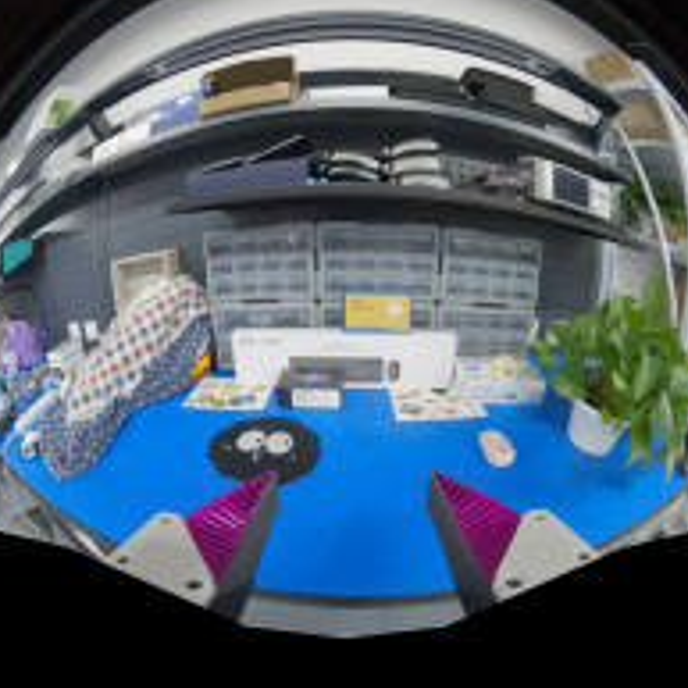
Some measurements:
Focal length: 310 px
The small white mouse at [497, 450] lies at roughly 47.3cm from the camera.
From where the picture was taken, point [504, 301] is about 72.6cm away.
Of point [254, 372] and point [518, 176], the camera is closer to point [518, 176].
From the camera's viewpoint, the farther of point [365, 504] and point [144, 386] is point [144, 386].
A straight line from the small white mouse at [497, 450] to point [112, 190] would be 140.2cm long.
Out of point [112, 190] and point [108, 511], closest to the camera is point [108, 511].
